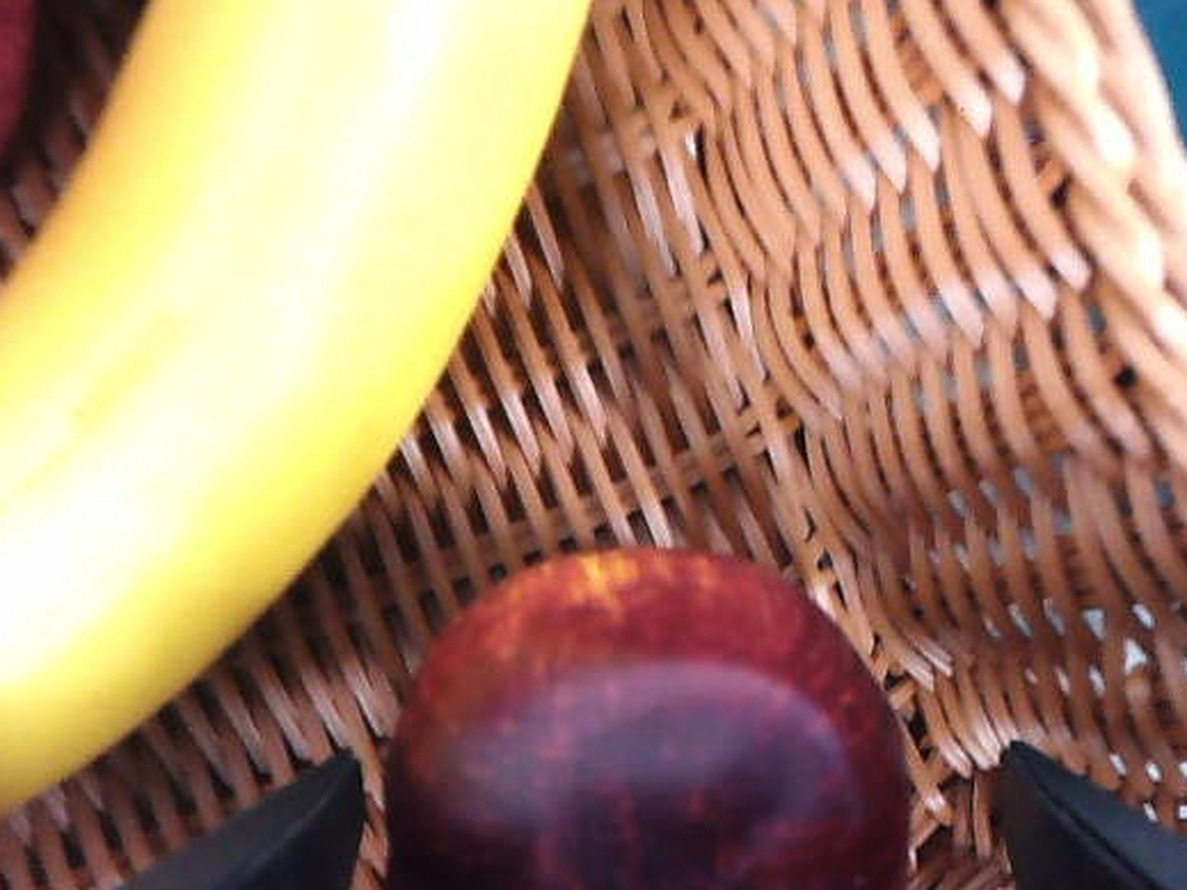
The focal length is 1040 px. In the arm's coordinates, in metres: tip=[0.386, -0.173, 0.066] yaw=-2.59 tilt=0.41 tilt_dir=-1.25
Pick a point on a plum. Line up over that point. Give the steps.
Plum: at (650, 813)
Where the gripper would land: (693, 776)
Offset right in the image ≈ -0.007 m
Offset up in the image ≈ 0.003 m
Image right, in the arm's axes = (cos(yaw), sin(yaw)) = (cos(-2.59), sin(-2.59)) = (-0.852, -0.524)
Image up, in the arm's axes = (-sin(yaw), cos(yaw)) = (0.524, -0.852)
Move = offset right * image right + offset up * image up = -0.007 * (-0.852, -0.524) + 0.003 * (0.524, -0.852) = (0.008, 0.001) m
Target = tip + move = (0.386, -0.173) + (0.008, 0.001) = (0.394, -0.172) m
Distance to move = sqrt(0.008^2 + 0.001^2) = 0.008 m
Lined up already (within 0.02 m)? 0.008 < 0.02, so yes
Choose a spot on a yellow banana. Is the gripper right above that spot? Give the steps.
Yellow banana: at (213, 390)
Where the gripper would land: (693, 776)
Offset right in the image ≈ -0.048 m
Offset up in the image ≈ 0.042 m
Image right, in the arm's axes = (cos(yaw), sin(yaw)) = (cos(-2.59), sin(-2.59)) = (-0.852, -0.524)
Image up, in the arm's axes = (-sin(yaw), cos(yaw)) = (0.524, -0.852)
Move = offset right * image right + offset up * image up = -0.048 * (-0.852, -0.524) + 0.042 * (0.524, -0.852) = (0.063, -0.011) m
Target = tip + move = (0.386, -0.173) + (0.063, -0.011) = (0.449, -0.184) m
Distance to move = sqrt(0.063^2 + (-0.011)^2) = 0.064 m
Lined up (within 0.02 m)? 0.064 >= 0.02, so no
